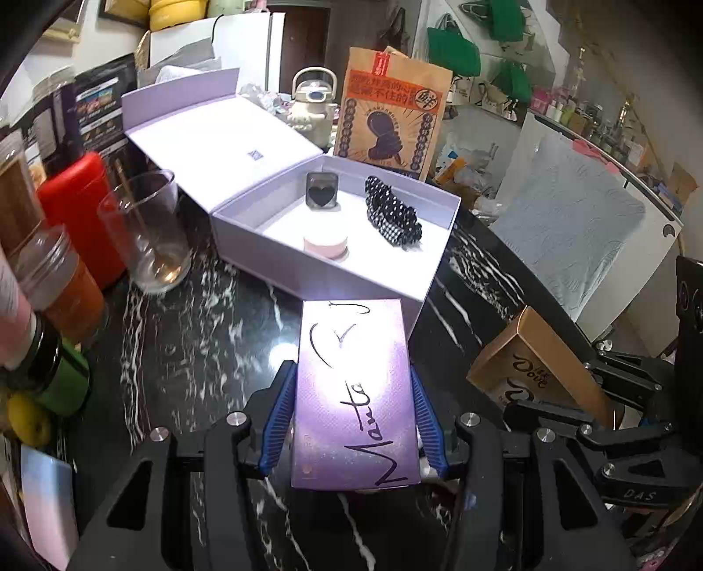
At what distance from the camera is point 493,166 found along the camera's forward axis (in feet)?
5.996

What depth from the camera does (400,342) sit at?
12.0 cm

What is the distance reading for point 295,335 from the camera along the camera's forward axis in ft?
0.751

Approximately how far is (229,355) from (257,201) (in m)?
0.186

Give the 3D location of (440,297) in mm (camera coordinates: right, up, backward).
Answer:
(97, 0, -280)

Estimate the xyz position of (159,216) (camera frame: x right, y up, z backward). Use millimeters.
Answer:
(-168, 71, -185)

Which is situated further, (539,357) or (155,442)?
(539,357)

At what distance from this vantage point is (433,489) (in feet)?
0.496

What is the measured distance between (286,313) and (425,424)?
181 mm

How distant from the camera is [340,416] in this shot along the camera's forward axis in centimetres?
10.0

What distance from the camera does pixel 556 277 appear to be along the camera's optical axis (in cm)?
65.4

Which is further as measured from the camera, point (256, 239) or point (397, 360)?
point (256, 239)

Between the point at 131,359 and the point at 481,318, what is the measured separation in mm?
356

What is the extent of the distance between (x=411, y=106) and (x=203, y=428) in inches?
17.64

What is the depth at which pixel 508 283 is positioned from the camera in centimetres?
31.3

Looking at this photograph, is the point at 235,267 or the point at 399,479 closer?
the point at 399,479

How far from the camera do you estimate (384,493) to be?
0.149 metres
